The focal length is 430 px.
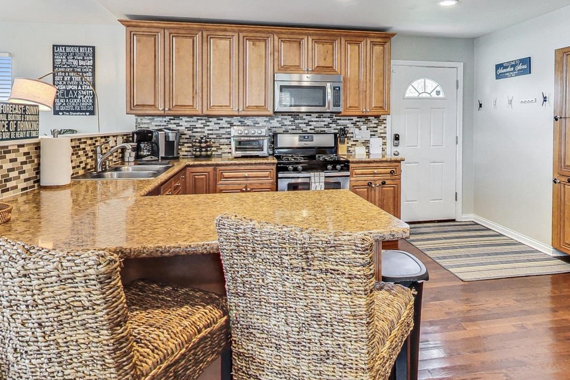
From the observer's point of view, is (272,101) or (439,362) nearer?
(439,362)

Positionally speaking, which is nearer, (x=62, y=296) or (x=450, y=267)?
(x=62, y=296)

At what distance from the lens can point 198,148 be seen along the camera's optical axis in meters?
4.74

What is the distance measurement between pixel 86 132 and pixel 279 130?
7.56ft

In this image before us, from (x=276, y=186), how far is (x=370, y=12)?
1908mm

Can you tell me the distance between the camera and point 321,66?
14.5ft

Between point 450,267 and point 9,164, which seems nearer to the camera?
point 9,164

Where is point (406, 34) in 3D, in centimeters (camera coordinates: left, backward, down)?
(-146, -494, -186)

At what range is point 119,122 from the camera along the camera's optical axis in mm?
5174

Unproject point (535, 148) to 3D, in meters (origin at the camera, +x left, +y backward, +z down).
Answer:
(-2.49, -4.11, -0.42)

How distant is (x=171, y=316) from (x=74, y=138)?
2.37 m

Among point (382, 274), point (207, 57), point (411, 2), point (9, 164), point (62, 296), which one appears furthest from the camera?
point (207, 57)

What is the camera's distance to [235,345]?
1198 millimetres

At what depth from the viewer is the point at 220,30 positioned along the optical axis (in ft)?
13.9

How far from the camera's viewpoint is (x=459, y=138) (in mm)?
5261

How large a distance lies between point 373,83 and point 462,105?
143cm

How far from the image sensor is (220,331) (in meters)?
1.27

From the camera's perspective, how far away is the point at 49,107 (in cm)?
304

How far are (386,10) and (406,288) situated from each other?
10.1 feet

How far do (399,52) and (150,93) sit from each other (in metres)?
2.86

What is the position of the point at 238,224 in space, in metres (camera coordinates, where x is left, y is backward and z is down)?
(0.11, -1.07, 0.08)

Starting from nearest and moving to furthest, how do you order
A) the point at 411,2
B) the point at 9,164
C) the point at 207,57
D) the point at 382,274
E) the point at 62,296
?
the point at 62,296, the point at 382,274, the point at 9,164, the point at 411,2, the point at 207,57

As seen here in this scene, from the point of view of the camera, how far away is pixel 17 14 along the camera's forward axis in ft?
15.1
